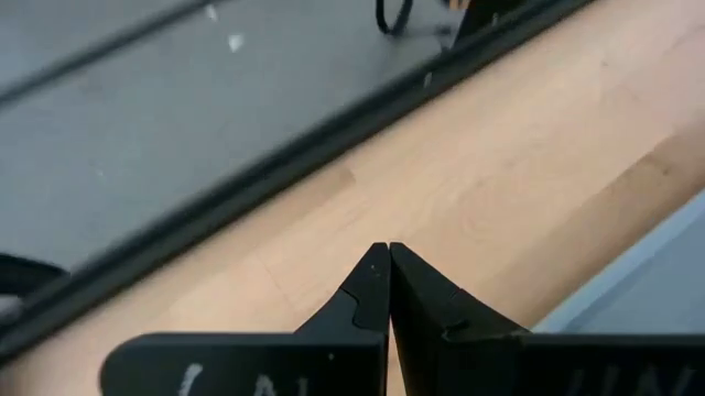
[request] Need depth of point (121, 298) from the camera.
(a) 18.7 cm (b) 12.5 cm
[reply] a
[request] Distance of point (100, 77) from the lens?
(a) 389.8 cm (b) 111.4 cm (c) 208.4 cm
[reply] b
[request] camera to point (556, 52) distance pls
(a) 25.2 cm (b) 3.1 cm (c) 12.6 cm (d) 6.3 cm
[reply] a
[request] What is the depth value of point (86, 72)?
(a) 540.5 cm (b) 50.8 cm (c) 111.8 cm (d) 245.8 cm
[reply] c
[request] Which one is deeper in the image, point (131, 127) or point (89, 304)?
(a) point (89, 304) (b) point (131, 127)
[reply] b
